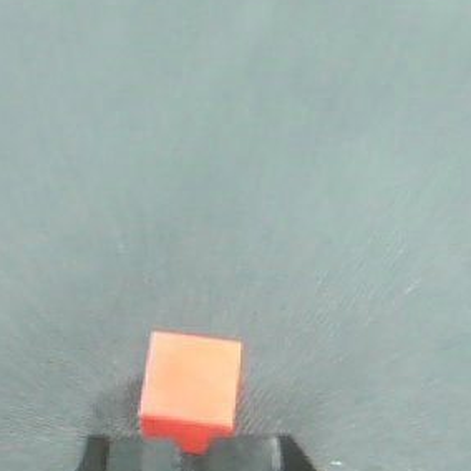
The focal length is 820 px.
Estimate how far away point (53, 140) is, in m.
0.41
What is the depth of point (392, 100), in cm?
43.1
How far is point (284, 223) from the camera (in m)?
0.39
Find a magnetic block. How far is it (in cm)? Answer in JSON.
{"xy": [191, 387], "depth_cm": 30.3}
